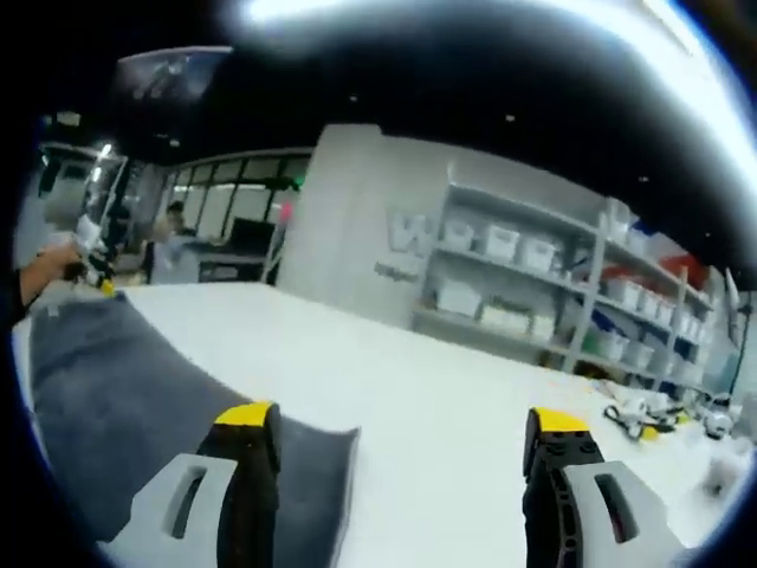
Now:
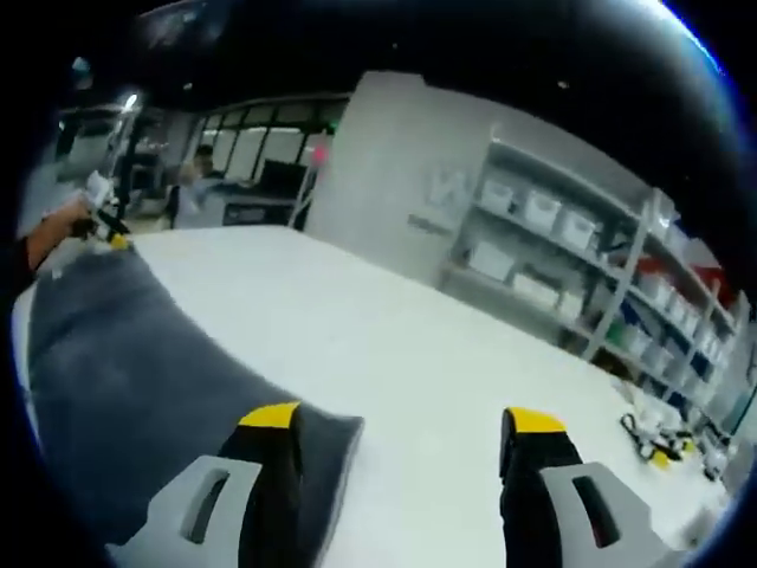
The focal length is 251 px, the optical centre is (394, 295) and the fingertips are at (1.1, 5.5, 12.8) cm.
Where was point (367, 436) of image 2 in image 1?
[365, 448]
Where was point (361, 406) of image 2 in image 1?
[357, 423]
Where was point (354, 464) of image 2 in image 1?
[356, 473]
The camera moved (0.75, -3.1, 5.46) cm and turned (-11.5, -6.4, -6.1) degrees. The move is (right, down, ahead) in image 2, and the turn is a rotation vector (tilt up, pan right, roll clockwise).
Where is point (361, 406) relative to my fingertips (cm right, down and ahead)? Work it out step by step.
In image 1: (357, 423)
Lens distortion: too large to triangulate
Depth ≈ 29.0 cm
Right of the camera ≈ -4.2 cm
Down from the camera ≈ 13.9 cm
From the fingertips = (right, down, depth) - fingertips = (-4.2, 13.9, 29.0) - (1.1, 5.5, 12.8) = (-5.3, 8.4, 16.2) cm
Would the fingertips close on that exact spot? no
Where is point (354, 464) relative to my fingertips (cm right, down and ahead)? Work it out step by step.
In image 1: (356, 473)
Lens distortion: large, but it has little effect on this depth
Without the rotation = (356, 473) rotated by (11.5, 6.4, 6.1) degrees = (373, 401)
Shift in y = 401 - 464 = -63 px
Pixels from centre = 401 - 295 = 106 px
Depth = (focal length * move down - pixels from centre * move ahead) / shift = (251 * (-3.1) - 106 * 5.46) / (-63) = (-778.1 - 578.76) / (-63) = -1356.86 / (-63) = 21.5 cm
Right of the camera ≈ -4.2 cm
Down from the camera ≈ 17.5 cm
From the fingertips = (right, down, depth) - fingertips = (-4.2, 17.5, 21.5) - (1.1, 5.5, 12.8) = (-5.3, 12.0, 8.7) cm
Would the fingertips close on that exact spot? no
